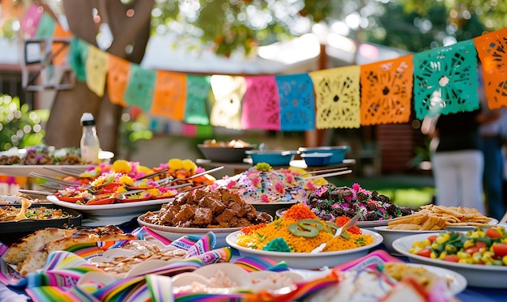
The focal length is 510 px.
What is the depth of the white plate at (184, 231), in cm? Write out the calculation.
Endpoints: (137, 218), (237, 231)
True span ≈ 31.6 cm
Span in pixels = √((237 - 137)² + (231 - 218)²) = 101 px
Depth = focal length × true span / span in pixels = 510 × 31.6 / 101 = 159.6 cm
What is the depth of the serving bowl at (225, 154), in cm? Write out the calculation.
Endpoints: (197, 146), (253, 148)
True span ≈ 35.6 cm
Span in pixels = √((253 - 197)² + (148 - 146)²) = 56 px
Depth = focal length × true span / span in pixels = 510 × 35.6 / 56 = 324.2 cm
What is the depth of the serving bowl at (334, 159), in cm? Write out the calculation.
Endpoints: (298, 150), (349, 149)
True span ≈ 29.8 cm
Span in pixels = √((349 - 298)² + (150 - 149)²) = 51 px
Depth = focal length × true span / span in pixels = 510 × 29.8 / 51 = 298.0 cm
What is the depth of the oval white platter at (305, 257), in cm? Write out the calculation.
Endpoints: (225, 242), (383, 239)
True span ≈ 39.8 cm
Span in pixels = √((383 - 225)² + (242 - 239)²) = 158 px
Depth = focal length × true span / span in pixels = 510 × 39.8 / 158 = 128.5 cm
